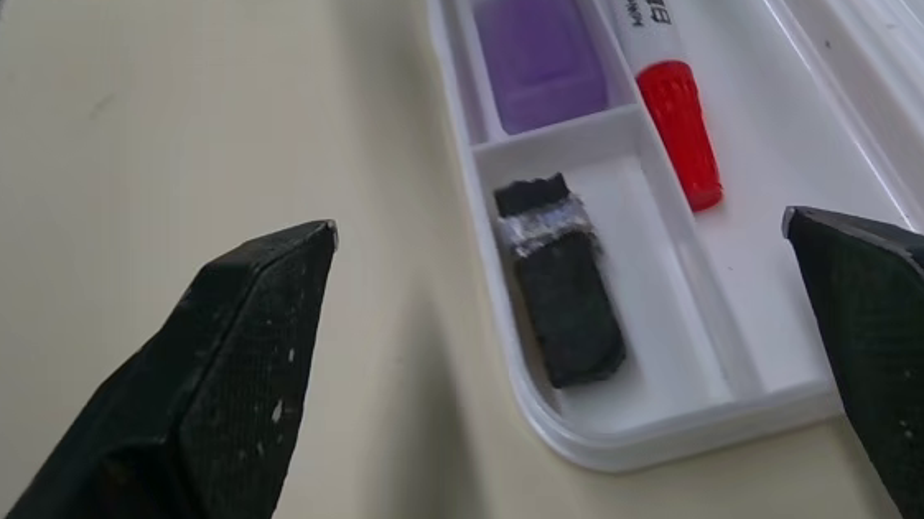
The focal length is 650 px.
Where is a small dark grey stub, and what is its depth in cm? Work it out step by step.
Location: (560, 280)
Edge pixels: (519, 291), (600, 270)
Apparent size = √((600 - 519)² + (291 - 270)²) = 84 px
Physical size ≈ 1.7 cm
Distance = focal length · physical size / apparent size = 650 · 1.7 / 84 = 13.2 cm
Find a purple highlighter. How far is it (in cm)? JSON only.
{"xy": [526, 23], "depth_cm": 16.2}
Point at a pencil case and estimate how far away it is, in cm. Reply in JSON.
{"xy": [755, 318], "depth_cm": 12.6}
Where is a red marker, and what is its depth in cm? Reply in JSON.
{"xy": [644, 5], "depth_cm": 16.0}
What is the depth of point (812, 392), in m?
0.11
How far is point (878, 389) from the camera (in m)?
0.08
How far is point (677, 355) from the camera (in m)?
0.12
